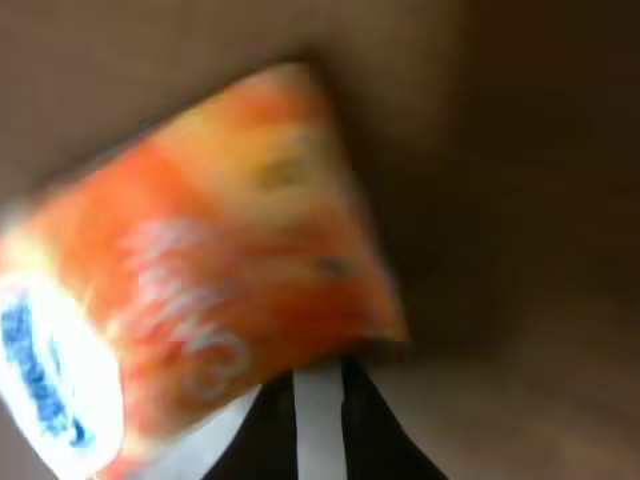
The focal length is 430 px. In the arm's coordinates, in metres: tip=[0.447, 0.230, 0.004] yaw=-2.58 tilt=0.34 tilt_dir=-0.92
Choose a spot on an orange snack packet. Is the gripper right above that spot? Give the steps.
Orange snack packet: pixel (183, 274)
Spot straight below the gripper: (306, 375)
Gap right in the image ≈ -0.022 m
Gap up in the image ≈ 0.029 m
Image right, in the arm's axes = (cos(yaw), sin(yaw)) = (cos(-2.58), sin(-2.58)) = (-0.846, -0.533)
Image up, in the arm's axes = (-sin(yaw), cos(yaw)) = (0.533, -0.846)
Move = gap right × image right + gap up × image up = -0.022 × (-0.846, -0.533) + 0.029 × (0.533, -0.846) = (0.034, -0.013) m
Goal = tip + move = (0.447, 0.230) + (0.034, -0.013) = (0.481, 0.217) m
Length of the move = √(0.034² + (-0.013)²) = 0.036 m
Lined up (within 0.02 m)? 0.036 ≥ 0.02, so no
